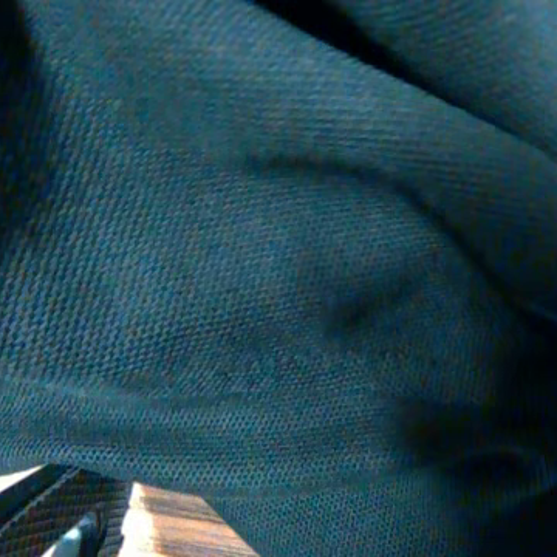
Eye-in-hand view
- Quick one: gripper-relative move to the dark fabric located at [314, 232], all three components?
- Left by 0.003 m, up by 0.048 m, back by 0.008 m
